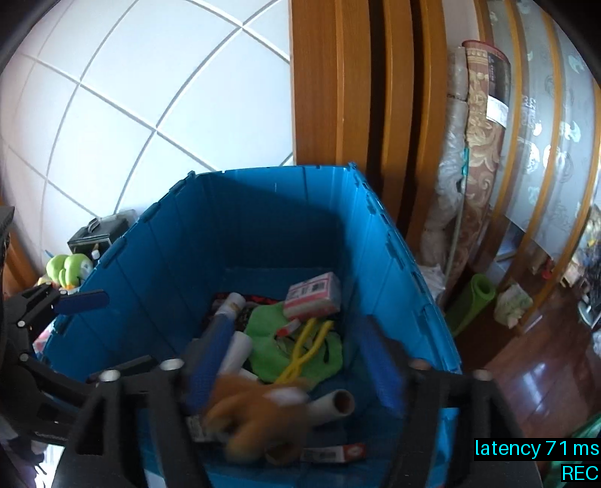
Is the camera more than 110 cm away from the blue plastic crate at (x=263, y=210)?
Nope
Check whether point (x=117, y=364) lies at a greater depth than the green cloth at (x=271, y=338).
Nope
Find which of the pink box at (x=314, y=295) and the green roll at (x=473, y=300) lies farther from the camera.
green roll
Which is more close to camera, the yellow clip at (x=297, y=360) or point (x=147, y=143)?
yellow clip at (x=297, y=360)
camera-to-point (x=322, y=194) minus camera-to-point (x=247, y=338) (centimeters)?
13.9
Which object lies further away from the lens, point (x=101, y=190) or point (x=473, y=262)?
point (x=473, y=262)
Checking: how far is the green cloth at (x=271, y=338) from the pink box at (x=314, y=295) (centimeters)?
12.2
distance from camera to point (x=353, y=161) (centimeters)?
56.1
